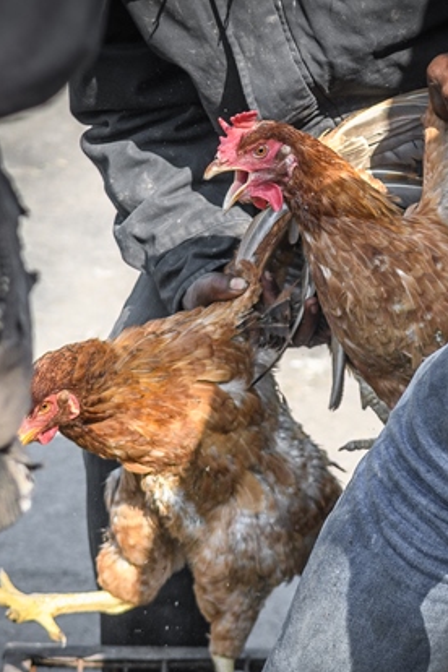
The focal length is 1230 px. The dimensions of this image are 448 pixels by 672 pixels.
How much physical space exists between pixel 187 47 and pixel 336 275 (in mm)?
527

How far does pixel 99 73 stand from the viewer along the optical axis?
262 cm

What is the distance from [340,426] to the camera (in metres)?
3.92

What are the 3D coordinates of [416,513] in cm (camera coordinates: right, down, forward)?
(25, 23, 159)

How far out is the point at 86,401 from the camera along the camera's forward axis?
2.47 metres

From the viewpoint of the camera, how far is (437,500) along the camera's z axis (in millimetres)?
1567

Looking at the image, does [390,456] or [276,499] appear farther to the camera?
[276,499]

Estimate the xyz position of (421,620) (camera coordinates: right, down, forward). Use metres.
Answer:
(0.26, 0.38, 1.62)

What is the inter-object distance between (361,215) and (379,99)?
0.87 ft

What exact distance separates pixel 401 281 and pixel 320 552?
86cm

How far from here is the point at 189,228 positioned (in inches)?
104

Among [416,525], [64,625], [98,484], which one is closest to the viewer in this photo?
[416,525]

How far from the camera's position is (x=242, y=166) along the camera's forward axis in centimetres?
243

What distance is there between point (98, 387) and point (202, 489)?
309 mm

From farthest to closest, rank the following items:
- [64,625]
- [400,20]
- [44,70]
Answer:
[64,625]
[400,20]
[44,70]

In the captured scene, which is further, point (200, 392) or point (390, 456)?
point (200, 392)

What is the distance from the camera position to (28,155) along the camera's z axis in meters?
5.91

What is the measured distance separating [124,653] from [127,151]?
3.51 feet

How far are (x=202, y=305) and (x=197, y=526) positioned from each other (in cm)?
47

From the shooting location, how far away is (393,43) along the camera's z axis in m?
2.35

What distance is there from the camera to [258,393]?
8.67 feet

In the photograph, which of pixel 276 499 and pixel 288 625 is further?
pixel 276 499

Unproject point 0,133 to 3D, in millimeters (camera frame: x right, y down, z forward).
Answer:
(-1095, -990, 6181)
